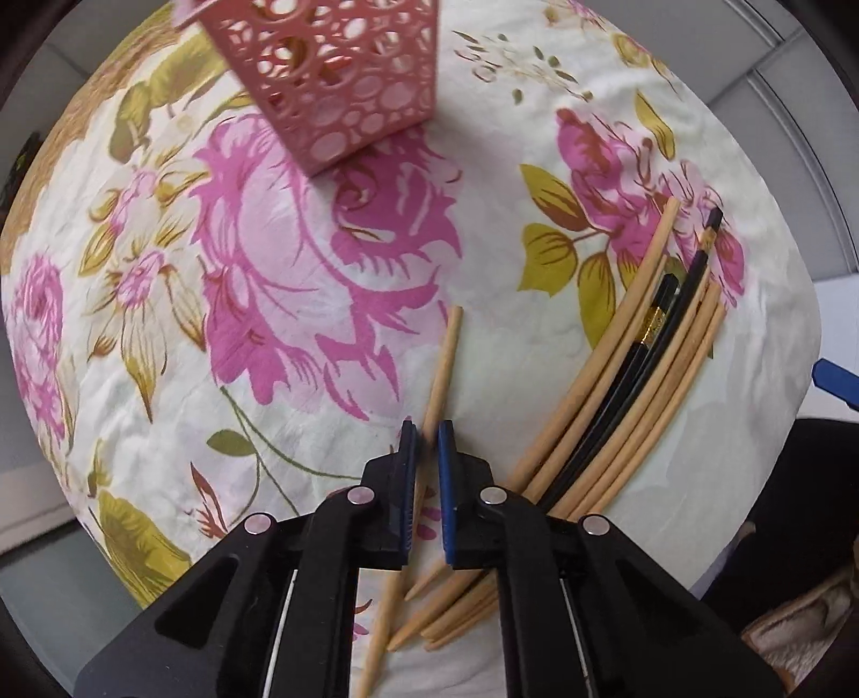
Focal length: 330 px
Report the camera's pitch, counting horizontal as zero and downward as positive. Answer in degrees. 88
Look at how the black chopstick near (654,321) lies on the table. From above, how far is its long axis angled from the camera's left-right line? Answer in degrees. 55
